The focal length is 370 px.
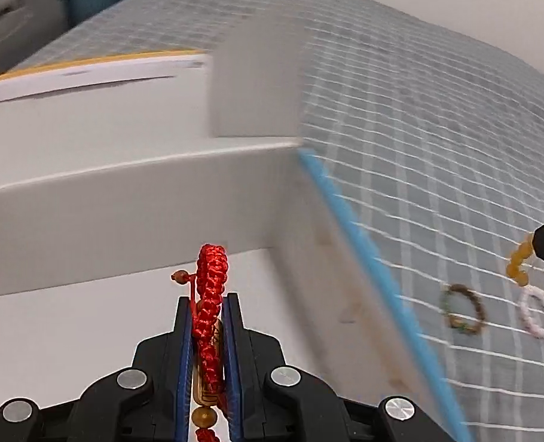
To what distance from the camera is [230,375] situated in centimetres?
8.1

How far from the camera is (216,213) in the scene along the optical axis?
28.0 centimetres

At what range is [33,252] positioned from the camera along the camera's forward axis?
0.23m

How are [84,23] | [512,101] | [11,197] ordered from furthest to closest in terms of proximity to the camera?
[512,101] → [84,23] → [11,197]

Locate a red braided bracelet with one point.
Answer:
(212, 278)

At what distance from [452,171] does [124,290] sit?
48.7 cm

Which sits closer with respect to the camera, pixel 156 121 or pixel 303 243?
pixel 303 243

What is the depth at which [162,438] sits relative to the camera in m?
0.06

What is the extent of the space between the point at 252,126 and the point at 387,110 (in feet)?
1.20

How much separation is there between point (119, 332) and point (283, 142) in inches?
7.49

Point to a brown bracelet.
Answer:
(463,308)

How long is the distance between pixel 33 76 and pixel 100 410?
0.43 metres

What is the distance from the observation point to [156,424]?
0.204 ft

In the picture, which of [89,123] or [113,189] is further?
[89,123]

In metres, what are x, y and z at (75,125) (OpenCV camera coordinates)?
(-0.230, -0.116, 0.382)

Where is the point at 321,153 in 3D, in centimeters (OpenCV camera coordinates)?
(6.6, -8.8, 47.8)

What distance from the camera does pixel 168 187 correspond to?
24.0 cm

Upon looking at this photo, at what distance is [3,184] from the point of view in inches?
7.15

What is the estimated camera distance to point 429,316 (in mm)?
326
